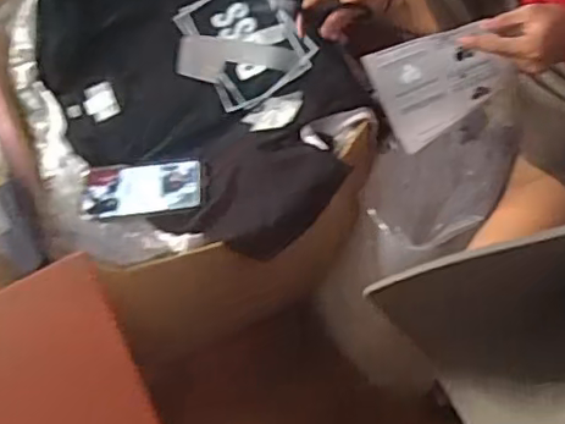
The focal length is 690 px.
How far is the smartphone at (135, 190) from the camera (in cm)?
98.4
